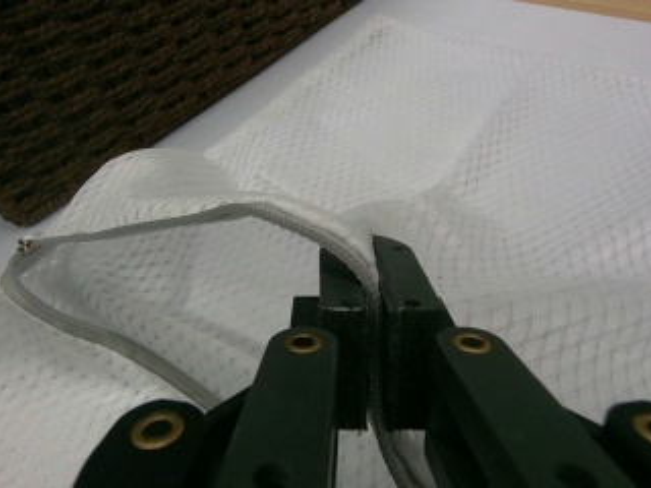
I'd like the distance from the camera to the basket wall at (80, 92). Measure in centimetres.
23
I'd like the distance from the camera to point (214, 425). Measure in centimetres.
6
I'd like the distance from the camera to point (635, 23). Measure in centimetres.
32
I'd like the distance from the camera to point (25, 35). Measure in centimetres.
20
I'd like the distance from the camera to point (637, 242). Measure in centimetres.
19
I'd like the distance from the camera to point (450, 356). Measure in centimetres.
7
